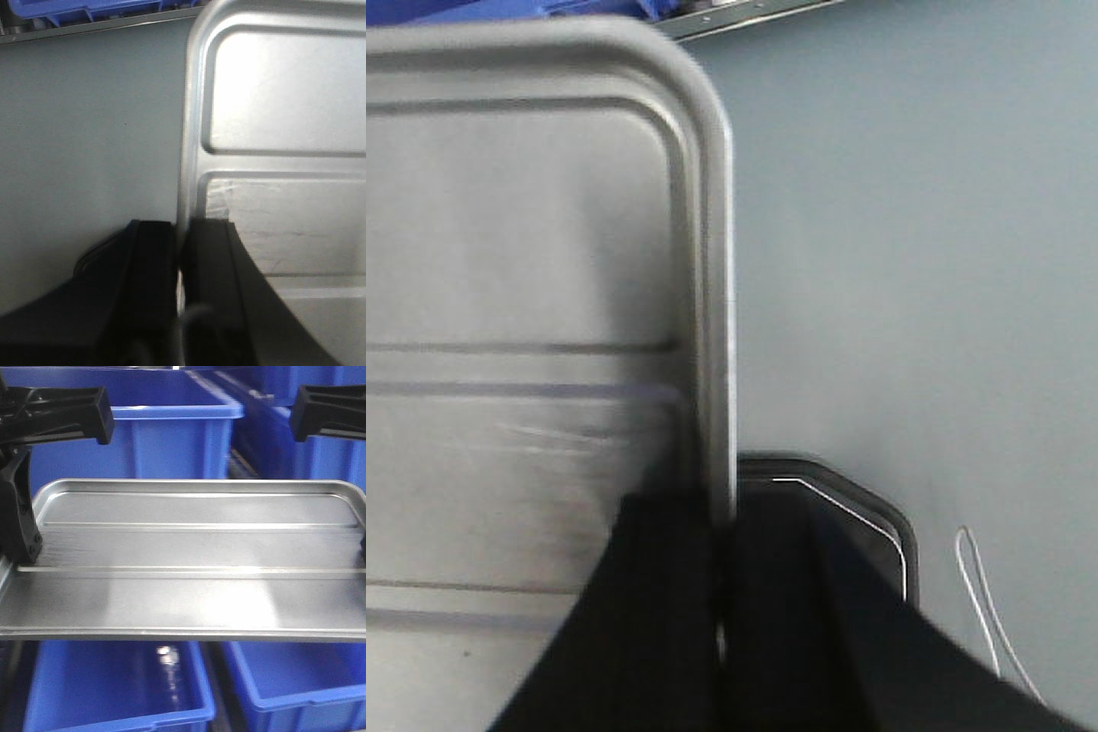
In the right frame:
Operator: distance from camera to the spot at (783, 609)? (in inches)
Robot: That's 3.4in.
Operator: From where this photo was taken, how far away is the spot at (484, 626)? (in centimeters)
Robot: Its depth is about 14.2cm.
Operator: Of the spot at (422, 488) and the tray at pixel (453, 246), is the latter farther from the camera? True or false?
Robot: false
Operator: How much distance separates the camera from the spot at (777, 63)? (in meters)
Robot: Estimated at 0.933m.
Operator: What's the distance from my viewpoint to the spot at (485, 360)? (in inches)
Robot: About 5.0in from the camera.
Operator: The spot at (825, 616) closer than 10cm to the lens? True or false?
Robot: true
